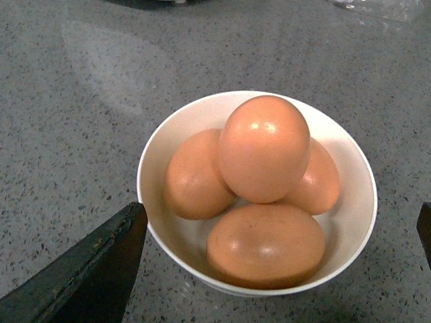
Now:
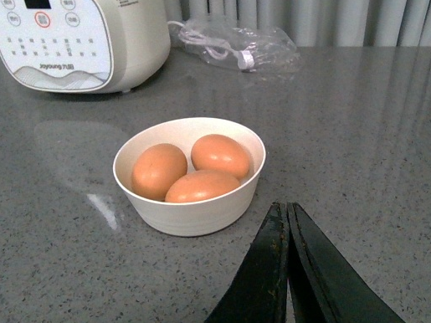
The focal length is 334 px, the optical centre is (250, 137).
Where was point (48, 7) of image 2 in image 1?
out of view
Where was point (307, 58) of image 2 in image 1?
[425, 4]
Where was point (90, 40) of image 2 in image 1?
out of view
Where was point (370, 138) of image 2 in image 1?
out of view
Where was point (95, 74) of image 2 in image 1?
out of view
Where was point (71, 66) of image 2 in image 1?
out of view
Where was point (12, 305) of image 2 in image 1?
out of view
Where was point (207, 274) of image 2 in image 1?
out of view
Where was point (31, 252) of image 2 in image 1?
[12, 254]
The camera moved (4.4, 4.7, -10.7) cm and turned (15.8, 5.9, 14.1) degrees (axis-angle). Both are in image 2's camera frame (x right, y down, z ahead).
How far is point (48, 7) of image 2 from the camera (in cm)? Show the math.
In image 1: out of view, so can't triangulate
Estimated depth ≈ 37.2 cm
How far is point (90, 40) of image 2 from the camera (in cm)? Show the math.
In image 1: out of view, so can't triangulate
Estimated depth ≈ 39.1 cm
